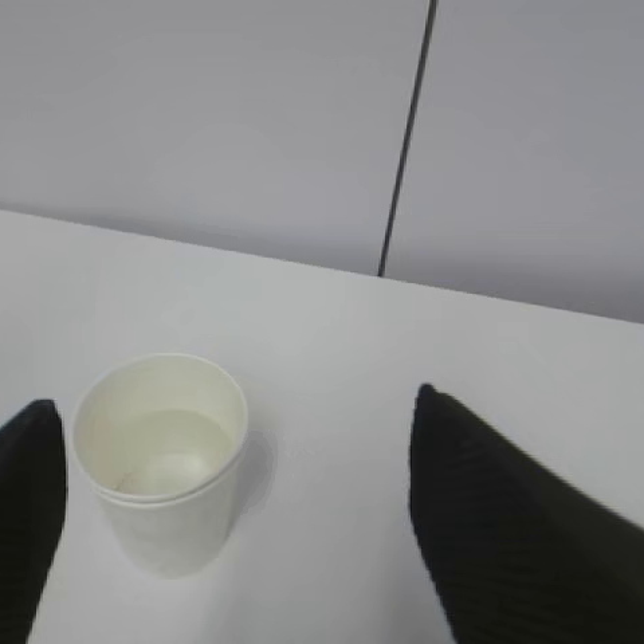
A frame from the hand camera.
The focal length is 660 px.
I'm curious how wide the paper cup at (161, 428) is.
about 6.6cm
